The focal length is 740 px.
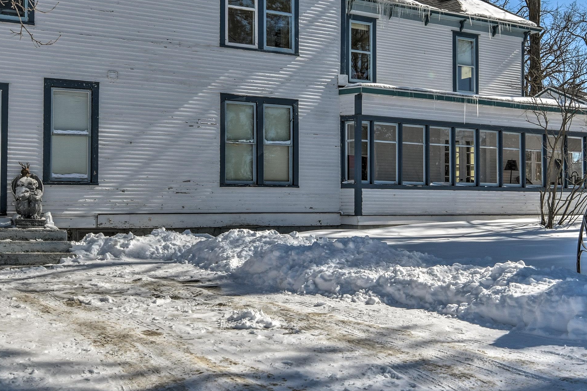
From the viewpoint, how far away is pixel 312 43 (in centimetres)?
1667

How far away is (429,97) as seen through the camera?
1799 centimetres

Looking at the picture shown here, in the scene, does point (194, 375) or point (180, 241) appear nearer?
point (194, 375)

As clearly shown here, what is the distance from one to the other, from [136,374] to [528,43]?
25050 millimetres

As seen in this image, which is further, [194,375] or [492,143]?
[492,143]

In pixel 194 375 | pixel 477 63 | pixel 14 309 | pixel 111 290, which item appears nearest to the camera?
pixel 194 375

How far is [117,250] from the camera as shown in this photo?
12.2 metres

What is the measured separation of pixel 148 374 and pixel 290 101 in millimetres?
11963

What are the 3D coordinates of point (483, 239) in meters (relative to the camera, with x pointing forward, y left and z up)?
(12.67, -3.30, -0.77)

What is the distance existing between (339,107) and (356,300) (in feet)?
32.8

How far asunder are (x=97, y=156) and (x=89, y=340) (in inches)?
353

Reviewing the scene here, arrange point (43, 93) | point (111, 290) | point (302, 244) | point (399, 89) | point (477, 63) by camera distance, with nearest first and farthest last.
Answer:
1. point (111, 290)
2. point (302, 244)
3. point (43, 93)
4. point (399, 89)
5. point (477, 63)

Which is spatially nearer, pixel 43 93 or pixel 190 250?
pixel 190 250

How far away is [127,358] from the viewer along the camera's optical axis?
5361 mm

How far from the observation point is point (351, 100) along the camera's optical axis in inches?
675

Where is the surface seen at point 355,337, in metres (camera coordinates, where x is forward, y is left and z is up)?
(5.93, -0.50, -1.12)

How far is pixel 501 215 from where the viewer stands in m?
19.6

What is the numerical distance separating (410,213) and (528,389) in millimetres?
13454

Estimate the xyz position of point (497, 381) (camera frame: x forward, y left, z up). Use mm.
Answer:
(4613, -1275, -1157)

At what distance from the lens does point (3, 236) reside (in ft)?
39.0

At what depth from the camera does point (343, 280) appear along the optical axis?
8425 mm

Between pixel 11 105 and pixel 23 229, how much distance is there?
2.79m

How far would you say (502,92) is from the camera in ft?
68.5
